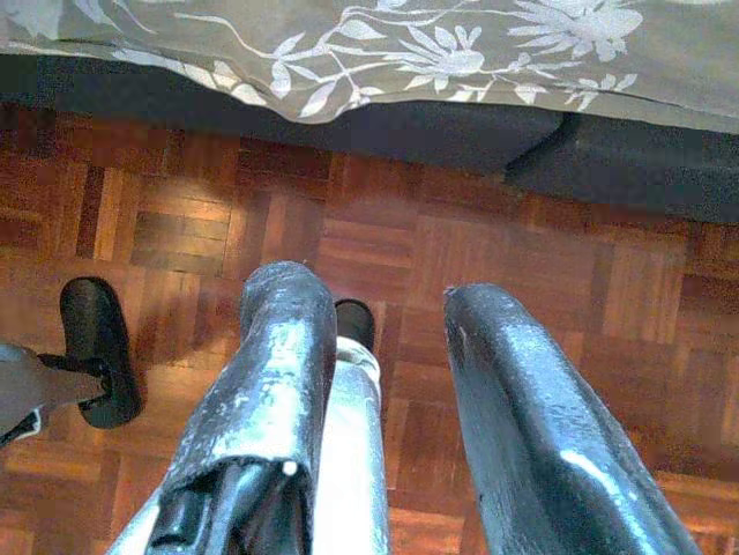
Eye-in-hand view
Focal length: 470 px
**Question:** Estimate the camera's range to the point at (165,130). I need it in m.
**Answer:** 0.655m

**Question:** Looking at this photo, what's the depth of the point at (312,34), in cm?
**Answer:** 31.3cm

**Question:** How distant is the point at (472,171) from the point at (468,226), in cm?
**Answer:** 7.7cm

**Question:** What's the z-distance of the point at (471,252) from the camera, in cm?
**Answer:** 67.1cm

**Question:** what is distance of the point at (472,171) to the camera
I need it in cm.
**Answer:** 64.5cm

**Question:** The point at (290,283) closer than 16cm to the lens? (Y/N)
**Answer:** Y

